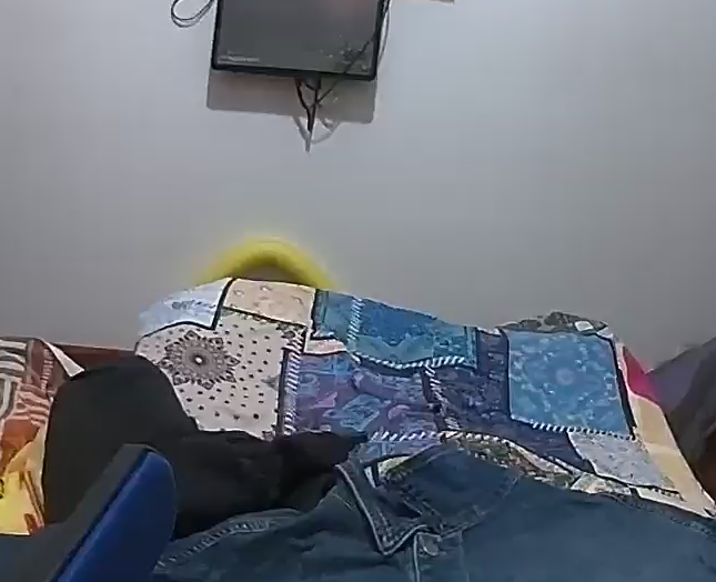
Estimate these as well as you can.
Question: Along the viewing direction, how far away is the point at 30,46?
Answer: ~153.8 centimeters.

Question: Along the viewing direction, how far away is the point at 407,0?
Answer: ~158.0 centimeters.

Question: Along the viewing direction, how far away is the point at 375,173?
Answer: ~170.3 centimeters.

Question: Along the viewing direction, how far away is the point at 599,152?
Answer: ~172.2 centimeters.

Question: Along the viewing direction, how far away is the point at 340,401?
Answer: ~84.7 centimeters.

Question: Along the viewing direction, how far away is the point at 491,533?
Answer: ~55.8 centimeters.

